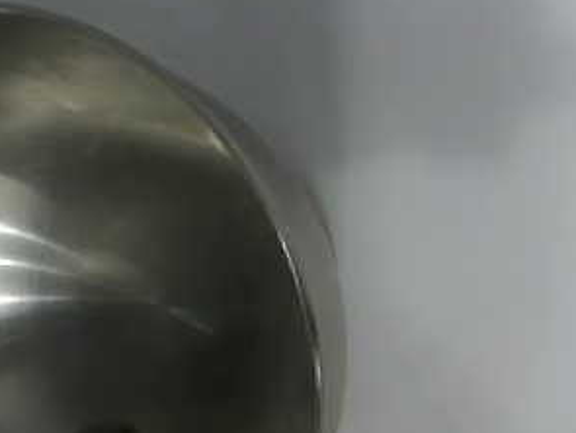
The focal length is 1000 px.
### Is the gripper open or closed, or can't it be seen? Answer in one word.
Unseen

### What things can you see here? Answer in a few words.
A shiny metal bowl-like container on a pale surface

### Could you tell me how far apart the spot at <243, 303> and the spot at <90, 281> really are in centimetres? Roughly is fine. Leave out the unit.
6

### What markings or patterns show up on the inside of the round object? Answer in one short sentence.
Bright streaks of reflected light fan out across its smooth inside.

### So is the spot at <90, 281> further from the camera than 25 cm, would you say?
yes

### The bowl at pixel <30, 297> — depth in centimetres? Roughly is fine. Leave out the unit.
38

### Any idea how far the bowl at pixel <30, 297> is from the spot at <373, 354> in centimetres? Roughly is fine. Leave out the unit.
13

